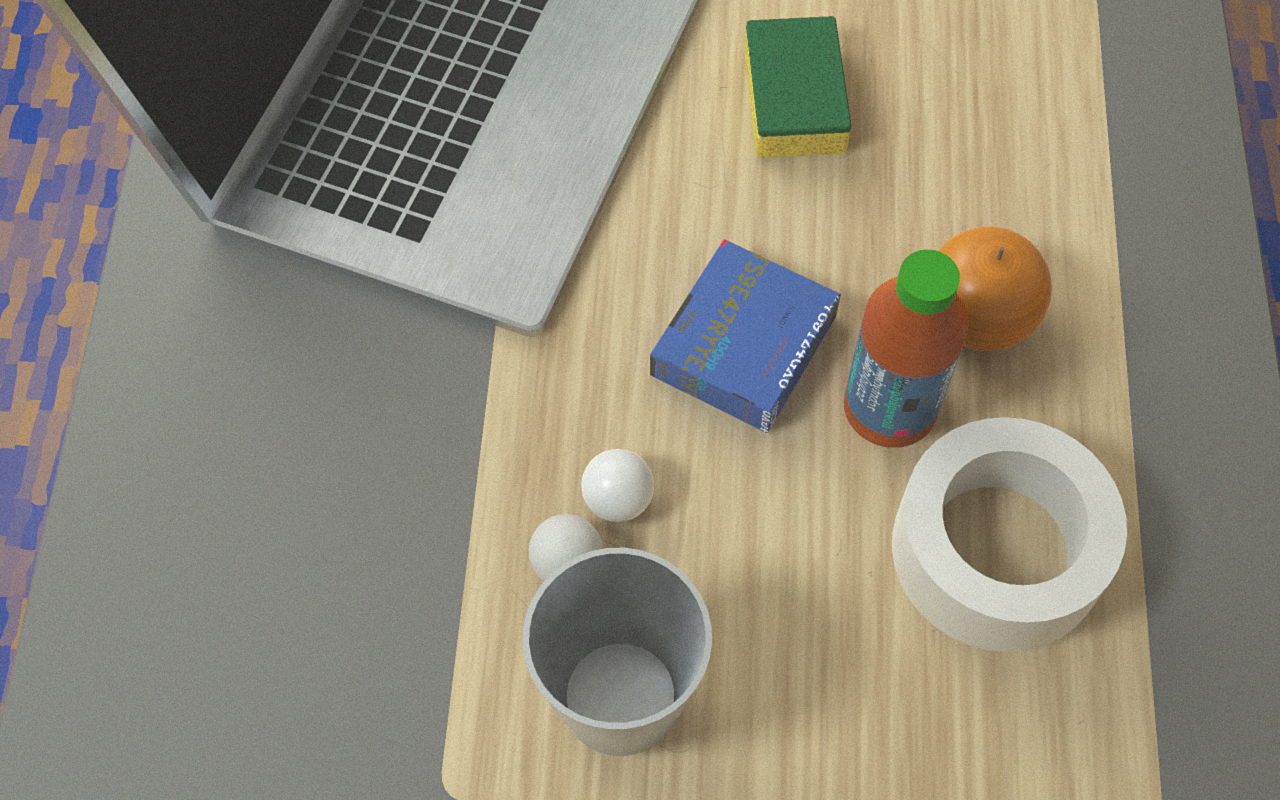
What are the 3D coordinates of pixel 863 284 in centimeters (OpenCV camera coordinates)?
(13.3, -6.9, 96.0)

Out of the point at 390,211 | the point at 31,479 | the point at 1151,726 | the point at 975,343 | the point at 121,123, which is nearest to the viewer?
the point at 1151,726

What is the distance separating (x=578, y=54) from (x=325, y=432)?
297 millimetres

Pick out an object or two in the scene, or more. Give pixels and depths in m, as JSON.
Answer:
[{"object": "cup", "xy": [617, 647], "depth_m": 0.854}]

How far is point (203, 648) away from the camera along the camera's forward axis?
2.821 ft

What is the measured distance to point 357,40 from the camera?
1028 millimetres

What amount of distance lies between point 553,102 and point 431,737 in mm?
404

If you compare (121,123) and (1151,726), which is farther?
(121,123)

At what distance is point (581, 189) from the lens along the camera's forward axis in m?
0.977

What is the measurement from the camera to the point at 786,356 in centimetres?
90.6

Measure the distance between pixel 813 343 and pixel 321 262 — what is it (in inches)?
11.68

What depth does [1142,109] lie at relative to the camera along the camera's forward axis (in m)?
1.017

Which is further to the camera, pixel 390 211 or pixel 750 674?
pixel 390 211

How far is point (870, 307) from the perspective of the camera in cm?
83.2

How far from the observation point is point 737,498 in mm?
897

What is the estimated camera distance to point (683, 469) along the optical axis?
0.905 m

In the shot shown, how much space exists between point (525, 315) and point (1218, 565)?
0.412 meters

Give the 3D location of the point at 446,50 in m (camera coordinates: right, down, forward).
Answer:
(-0.123, -0.223, 1.024)
